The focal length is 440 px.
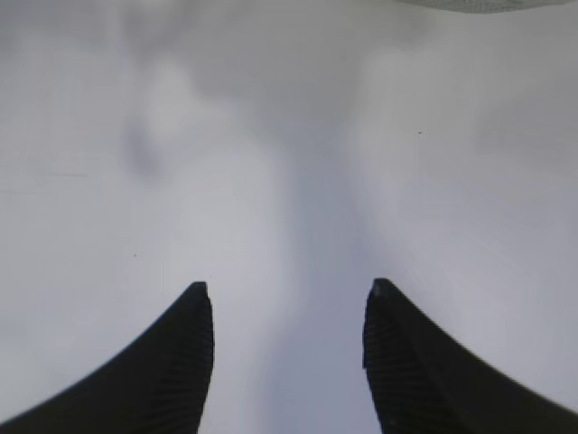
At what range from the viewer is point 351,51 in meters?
0.268

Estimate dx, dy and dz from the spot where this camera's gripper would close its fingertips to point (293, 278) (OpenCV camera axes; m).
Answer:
(0.003, 0.027, 0.173)

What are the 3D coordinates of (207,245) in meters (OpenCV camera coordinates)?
(-0.054, 0.029, 0.283)

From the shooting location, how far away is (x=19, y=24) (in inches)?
9.69

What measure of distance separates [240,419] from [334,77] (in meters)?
0.239

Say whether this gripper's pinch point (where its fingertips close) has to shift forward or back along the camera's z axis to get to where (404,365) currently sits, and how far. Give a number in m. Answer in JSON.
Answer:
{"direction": "back", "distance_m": 0.033}

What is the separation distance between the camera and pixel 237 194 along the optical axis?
0.913 ft

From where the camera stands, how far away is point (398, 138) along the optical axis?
11.09 inches

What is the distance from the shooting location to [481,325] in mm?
315

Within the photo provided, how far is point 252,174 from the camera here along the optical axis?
27.7 cm

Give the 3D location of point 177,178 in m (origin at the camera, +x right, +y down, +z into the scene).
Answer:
(-0.070, -0.013, 0.272)

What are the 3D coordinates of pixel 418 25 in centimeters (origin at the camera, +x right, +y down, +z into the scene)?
(7.7, -10.5, 26.9)

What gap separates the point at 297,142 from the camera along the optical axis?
275mm

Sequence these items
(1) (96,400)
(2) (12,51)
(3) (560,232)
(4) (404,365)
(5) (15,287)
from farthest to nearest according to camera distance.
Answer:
(3) (560,232) → (5) (15,287) → (2) (12,51) → (4) (404,365) → (1) (96,400)

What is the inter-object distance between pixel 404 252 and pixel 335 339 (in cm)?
7.6

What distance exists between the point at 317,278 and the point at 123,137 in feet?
0.493

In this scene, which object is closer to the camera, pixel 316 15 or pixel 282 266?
pixel 316 15

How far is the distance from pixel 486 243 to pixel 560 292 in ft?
0.228

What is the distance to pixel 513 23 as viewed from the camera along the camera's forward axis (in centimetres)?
27.5

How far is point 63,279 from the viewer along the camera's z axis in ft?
0.911

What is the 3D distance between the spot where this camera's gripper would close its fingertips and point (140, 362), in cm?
4.9

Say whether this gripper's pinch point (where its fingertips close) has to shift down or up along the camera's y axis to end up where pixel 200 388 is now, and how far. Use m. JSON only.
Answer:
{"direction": "down", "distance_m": 0.018}

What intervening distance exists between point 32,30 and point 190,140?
10.3cm

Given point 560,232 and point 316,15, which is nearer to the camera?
point 316,15

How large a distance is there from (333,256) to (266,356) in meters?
0.083

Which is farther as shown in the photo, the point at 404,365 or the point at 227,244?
the point at 227,244

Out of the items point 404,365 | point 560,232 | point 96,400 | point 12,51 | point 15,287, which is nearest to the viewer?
point 96,400
